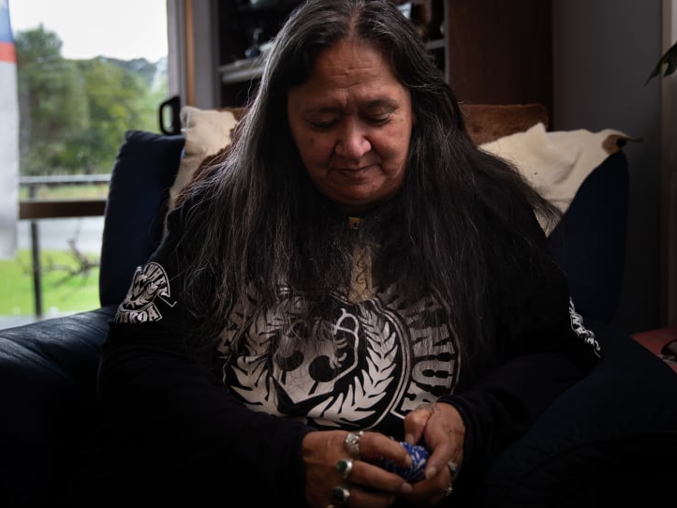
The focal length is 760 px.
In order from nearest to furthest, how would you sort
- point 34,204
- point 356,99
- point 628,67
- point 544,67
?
point 356,99 < point 628,67 < point 544,67 < point 34,204

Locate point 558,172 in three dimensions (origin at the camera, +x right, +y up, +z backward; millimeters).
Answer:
(439, 161, -1502)

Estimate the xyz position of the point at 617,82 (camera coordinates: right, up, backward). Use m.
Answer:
(0.71, 0.43, -1.90)

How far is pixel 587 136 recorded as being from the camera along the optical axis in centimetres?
155

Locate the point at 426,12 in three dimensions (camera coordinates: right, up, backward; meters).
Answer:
(0.27, 0.73, -2.29)

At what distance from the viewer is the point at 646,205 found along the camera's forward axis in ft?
6.03

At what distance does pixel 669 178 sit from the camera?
1733mm

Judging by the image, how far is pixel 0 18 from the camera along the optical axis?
2.65 metres

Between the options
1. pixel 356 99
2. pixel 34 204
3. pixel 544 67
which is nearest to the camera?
pixel 356 99

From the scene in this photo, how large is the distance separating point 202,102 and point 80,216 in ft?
2.40

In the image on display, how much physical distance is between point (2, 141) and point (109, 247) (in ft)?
4.23

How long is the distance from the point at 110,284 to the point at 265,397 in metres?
0.68

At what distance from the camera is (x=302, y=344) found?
3.66 ft

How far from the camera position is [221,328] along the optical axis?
3.81 ft

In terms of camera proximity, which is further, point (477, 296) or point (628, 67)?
point (628, 67)

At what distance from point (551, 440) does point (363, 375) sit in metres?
0.28

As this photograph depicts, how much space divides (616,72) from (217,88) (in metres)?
1.88

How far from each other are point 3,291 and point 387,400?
100 inches

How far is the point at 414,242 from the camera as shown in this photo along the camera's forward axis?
1159 millimetres

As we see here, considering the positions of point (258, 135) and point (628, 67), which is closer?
point (258, 135)

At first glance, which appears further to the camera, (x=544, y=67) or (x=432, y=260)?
(x=544, y=67)

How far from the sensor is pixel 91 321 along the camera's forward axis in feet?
4.83

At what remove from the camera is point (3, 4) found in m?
2.65
